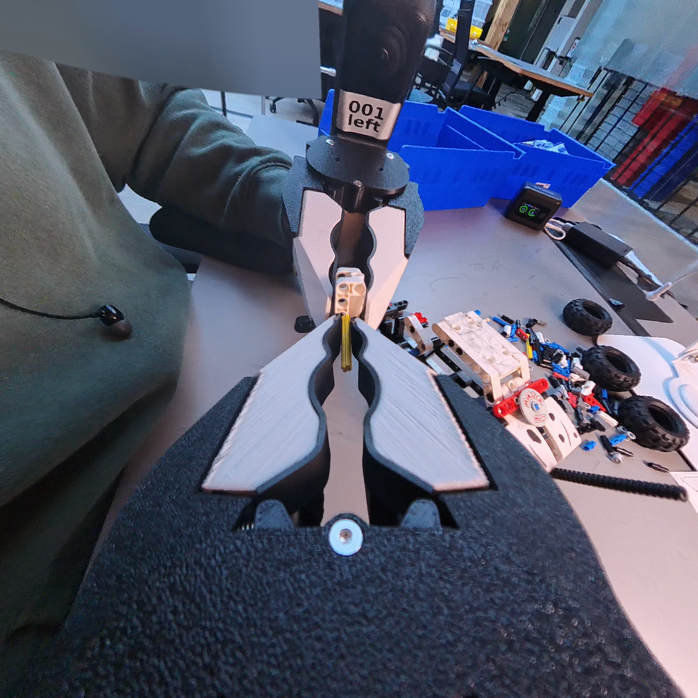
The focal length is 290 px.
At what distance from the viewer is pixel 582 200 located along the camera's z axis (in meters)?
3.16

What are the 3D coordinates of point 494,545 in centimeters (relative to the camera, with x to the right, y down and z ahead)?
(2.5, 3.4, 5.1)

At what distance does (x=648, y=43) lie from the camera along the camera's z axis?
3489 mm

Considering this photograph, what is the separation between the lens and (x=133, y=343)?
0.19m

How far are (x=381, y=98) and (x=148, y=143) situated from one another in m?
0.23

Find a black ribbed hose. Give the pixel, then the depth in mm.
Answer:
[619,483], 158 mm

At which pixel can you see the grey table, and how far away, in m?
(491, 264), 0.449 m

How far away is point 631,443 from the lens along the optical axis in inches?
11.41

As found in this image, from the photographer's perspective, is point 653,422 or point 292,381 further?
point 653,422

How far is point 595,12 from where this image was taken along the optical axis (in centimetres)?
412.4

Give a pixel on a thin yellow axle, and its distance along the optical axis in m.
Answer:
(345, 345), 0.136 m

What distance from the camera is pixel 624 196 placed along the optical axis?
11.993 feet

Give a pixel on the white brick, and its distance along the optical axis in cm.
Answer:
(349,289), 15.0 cm

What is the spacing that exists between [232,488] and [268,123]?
2.430 feet

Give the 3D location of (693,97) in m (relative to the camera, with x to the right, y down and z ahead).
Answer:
(3.670, -2.682, 3.120)

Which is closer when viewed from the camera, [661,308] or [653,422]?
[653,422]

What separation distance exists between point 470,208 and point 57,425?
64.7cm

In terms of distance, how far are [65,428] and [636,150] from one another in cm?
580.5

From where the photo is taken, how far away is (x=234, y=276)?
1.020 ft

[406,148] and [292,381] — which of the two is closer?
[292,381]

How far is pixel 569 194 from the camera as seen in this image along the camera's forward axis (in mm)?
663
